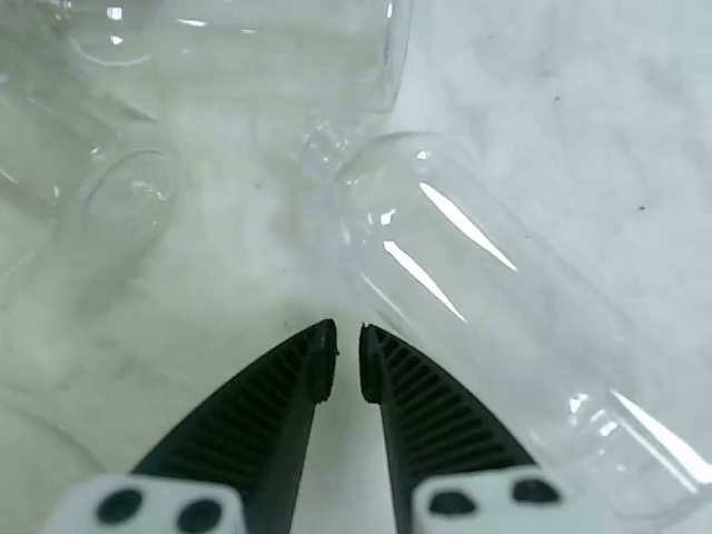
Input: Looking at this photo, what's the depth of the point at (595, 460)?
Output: Around 15.5 cm.
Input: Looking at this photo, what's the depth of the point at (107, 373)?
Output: Around 16.3 cm.
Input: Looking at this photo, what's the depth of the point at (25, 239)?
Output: Around 16.6 cm.
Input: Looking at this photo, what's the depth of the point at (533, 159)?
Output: Around 16.2 cm.
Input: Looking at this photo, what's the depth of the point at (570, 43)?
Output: Around 16.5 cm.
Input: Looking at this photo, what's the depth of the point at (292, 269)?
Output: Around 16.5 cm.
